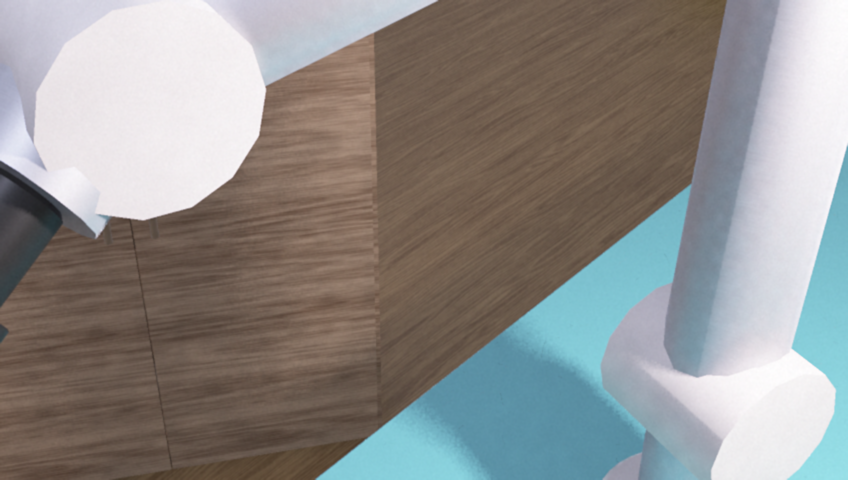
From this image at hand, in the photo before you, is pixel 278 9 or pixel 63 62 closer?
pixel 63 62

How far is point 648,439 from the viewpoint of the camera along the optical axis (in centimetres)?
76.6

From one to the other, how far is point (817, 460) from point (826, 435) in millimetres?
32

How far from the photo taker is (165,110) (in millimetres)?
488

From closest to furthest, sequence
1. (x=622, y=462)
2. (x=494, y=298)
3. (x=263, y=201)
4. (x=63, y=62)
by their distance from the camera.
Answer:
(x=63, y=62) → (x=622, y=462) → (x=263, y=201) → (x=494, y=298)

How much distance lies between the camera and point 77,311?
159.5 cm

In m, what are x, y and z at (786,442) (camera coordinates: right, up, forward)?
(0.226, -0.126, 0.716)

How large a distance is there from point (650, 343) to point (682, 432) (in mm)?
60

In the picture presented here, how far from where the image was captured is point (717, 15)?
10.695 ft

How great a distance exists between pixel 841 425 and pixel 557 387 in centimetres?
23.1

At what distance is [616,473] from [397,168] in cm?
176.1

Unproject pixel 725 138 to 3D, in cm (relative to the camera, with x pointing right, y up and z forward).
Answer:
(16.3, 5.5, 62.1)

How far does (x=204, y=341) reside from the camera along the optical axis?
1676mm

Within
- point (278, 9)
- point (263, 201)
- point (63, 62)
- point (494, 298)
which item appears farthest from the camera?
point (494, 298)

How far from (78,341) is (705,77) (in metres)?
1.871

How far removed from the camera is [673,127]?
8.928ft

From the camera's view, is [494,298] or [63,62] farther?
[494,298]

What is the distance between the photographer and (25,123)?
18.66 inches

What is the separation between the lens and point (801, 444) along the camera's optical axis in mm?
728

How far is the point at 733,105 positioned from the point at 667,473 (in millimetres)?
267

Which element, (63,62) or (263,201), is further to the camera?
(263,201)

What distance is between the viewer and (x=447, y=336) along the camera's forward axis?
6.817 ft

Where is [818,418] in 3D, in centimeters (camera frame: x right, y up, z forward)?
(24.8, -11.2, 72.2)
